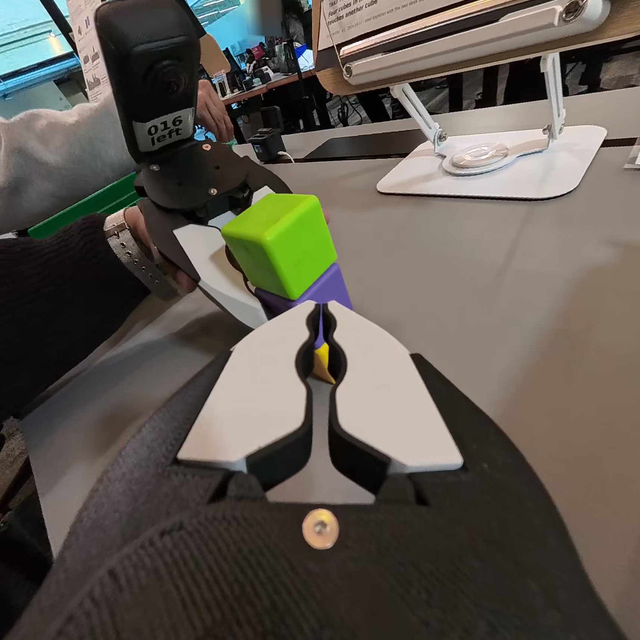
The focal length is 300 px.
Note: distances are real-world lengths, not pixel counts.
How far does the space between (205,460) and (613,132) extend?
50.9 cm

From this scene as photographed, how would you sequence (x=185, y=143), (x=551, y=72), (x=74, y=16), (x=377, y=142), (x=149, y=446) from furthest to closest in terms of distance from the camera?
1. (x=74, y=16)
2. (x=377, y=142)
3. (x=551, y=72)
4. (x=185, y=143)
5. (x=149, y=446)

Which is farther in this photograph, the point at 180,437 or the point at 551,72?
the point at 551,72

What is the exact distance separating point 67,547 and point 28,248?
32.4 cm

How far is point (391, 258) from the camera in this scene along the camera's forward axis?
0.306 metres

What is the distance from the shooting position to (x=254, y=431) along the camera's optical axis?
0.071 metres

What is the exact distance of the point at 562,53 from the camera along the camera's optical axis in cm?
145.0

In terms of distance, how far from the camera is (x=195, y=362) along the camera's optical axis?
29.1 centimetres

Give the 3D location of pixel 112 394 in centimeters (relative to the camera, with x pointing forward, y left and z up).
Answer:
(29.7, 20.3, -7.3)

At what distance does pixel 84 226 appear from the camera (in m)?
0.278

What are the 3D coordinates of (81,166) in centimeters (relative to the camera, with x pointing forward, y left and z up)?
(45.8, 35.8, 23.2)

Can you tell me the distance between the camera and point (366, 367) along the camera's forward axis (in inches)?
3.58

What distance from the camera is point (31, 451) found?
278 mm

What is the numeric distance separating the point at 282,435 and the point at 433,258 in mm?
260

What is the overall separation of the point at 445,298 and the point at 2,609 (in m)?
0.365

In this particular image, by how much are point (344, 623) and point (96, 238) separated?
33.5 cm

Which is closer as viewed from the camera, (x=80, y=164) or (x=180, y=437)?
(x=180, y=437)

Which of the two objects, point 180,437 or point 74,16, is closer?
point 180,437

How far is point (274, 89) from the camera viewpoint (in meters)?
2.147

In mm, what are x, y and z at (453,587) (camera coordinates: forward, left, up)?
(44, -20, -39)

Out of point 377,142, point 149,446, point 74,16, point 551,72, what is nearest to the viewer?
point 149,446

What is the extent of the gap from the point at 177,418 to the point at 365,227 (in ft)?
1.089

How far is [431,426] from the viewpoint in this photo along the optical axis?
73 mm
